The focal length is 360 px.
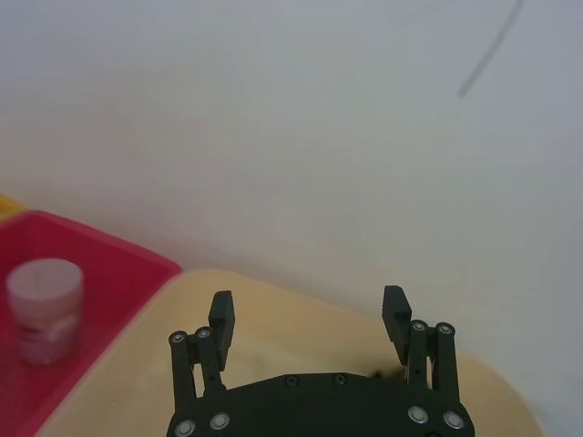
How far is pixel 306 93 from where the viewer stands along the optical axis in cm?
32.6

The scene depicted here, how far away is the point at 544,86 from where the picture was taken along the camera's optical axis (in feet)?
0.927

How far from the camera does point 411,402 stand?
0.104 meters

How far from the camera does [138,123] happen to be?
0.371m

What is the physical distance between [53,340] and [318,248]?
25.9 centimetres

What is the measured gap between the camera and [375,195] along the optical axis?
360 millimetres

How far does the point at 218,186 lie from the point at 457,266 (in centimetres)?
27.0

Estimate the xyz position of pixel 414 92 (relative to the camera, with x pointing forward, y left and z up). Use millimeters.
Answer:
(306, -104, 109)

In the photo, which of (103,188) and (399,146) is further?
(103,188)

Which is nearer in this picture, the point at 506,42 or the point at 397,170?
the point at 506,42

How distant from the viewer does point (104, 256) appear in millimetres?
348

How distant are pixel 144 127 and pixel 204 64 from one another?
96mm

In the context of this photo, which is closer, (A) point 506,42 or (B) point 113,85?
(A) point 506,42

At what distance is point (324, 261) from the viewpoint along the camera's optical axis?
16.11 inches

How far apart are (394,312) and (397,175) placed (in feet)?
0.707

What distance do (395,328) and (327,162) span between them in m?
0.226

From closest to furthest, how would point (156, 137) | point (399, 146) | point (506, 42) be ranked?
point (506, 42) → point (399, 146) → point (156, 137)

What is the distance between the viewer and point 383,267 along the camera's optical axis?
39.8cm

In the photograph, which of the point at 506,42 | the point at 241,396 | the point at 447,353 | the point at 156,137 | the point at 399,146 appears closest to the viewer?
the point at 241,396

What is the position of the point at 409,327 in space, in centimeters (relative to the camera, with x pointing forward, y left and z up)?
(14.8, -4.8, -4.5)

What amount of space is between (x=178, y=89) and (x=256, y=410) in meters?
0.320

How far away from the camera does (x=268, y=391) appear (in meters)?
0.109

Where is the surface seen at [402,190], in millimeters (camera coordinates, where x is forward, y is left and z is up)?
(352, -107, 27)
